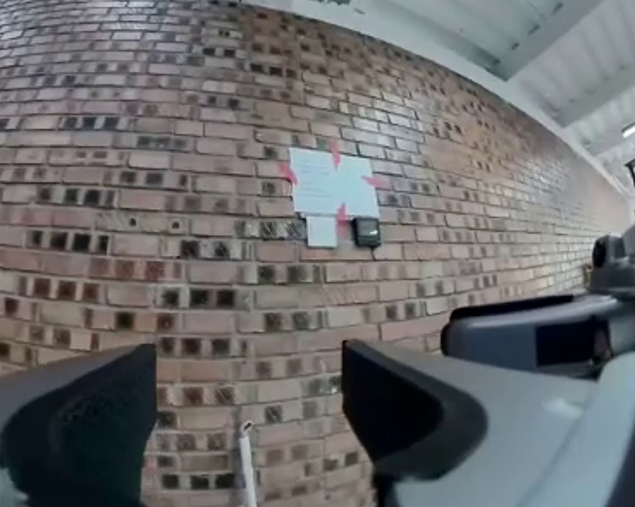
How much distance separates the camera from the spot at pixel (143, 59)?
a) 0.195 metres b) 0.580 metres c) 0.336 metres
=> b) 0.580 metres
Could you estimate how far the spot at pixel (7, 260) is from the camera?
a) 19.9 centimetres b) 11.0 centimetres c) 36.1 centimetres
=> c) 36.1 centimetres
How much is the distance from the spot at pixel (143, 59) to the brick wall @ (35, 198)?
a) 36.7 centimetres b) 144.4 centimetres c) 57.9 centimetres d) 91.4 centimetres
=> c) 57.9 centimetres
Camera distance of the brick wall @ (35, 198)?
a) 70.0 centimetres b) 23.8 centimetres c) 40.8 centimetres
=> c) 40.8 centimetres
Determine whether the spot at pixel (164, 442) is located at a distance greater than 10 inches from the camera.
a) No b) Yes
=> b) Yes
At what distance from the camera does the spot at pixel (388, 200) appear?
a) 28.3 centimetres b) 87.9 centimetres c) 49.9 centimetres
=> b) 87.9 centimetres
